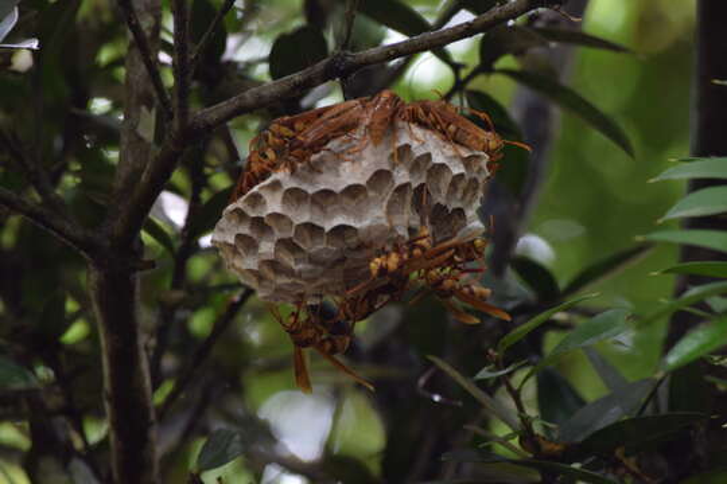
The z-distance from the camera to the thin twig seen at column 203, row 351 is 0.41 m.
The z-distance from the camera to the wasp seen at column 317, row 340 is 0.35 m.
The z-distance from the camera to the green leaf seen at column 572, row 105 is 0.42 m.
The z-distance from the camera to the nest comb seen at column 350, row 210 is 0.33 m.
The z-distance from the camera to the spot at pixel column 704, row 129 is 0.44 m.
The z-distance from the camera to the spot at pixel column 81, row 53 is 0.48 m.
